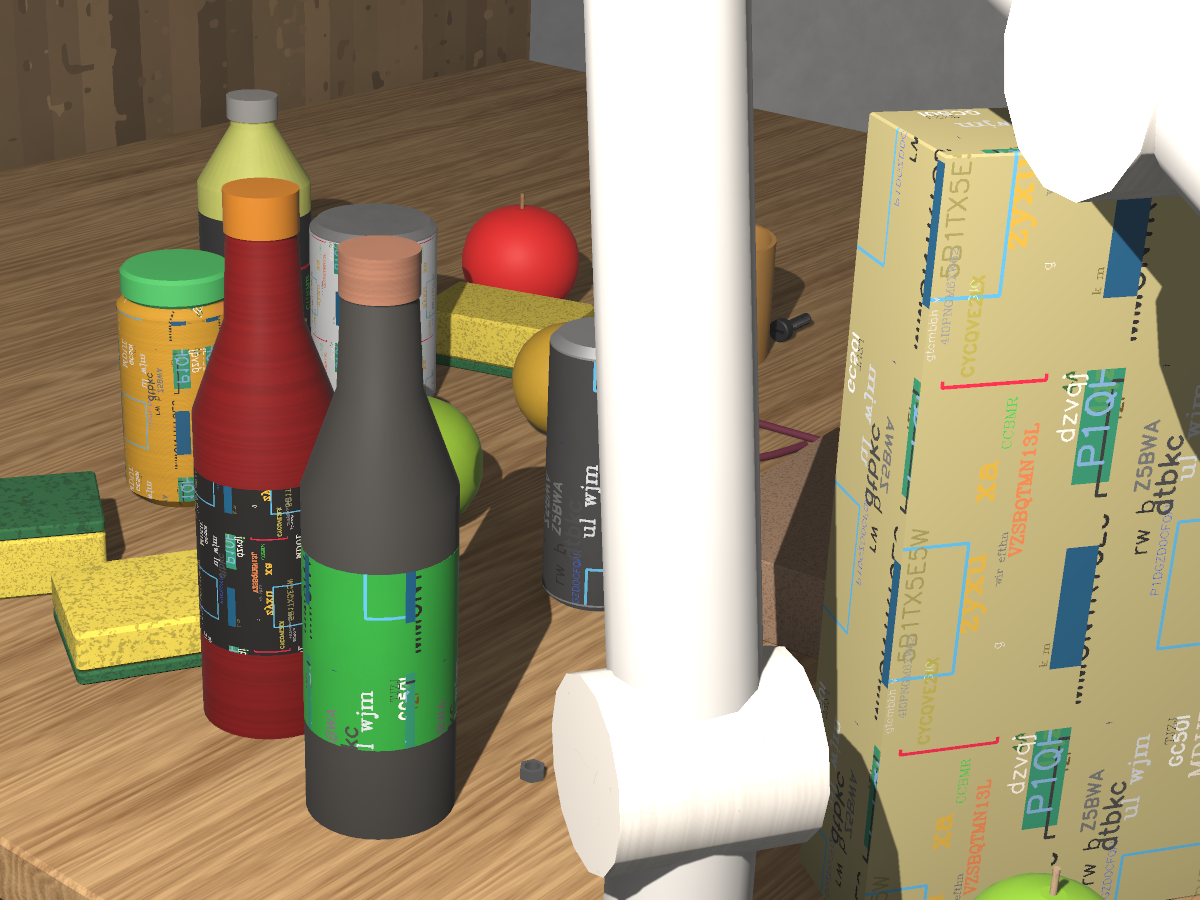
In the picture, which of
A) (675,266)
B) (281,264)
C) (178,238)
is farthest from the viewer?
(178,238)

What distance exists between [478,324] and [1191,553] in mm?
620

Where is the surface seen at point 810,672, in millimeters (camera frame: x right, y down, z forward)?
(96, 102, 926)

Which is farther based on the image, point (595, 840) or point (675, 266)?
point (595, 840)

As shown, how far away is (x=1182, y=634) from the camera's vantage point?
2.371 feet

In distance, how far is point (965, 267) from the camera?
0.638m

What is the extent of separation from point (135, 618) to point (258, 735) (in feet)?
0.285

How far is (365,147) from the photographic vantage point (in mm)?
1754

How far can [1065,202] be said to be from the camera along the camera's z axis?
0.639 meters

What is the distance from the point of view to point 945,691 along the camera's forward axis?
2.300 feet

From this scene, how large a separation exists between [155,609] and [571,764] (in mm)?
326

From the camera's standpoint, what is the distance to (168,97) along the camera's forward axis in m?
1.754

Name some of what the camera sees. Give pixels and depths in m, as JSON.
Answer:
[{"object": "bolt", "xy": [787, 327], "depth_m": 1.329}, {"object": "bottle", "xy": [380, 567], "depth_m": 0.742}]

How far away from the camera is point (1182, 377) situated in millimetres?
679

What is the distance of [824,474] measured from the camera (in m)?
1.033

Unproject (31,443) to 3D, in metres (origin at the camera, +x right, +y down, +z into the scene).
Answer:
(-0.318, -0.004, 1.131)

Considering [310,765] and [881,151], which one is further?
[310,765]

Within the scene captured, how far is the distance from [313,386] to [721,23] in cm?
29.5
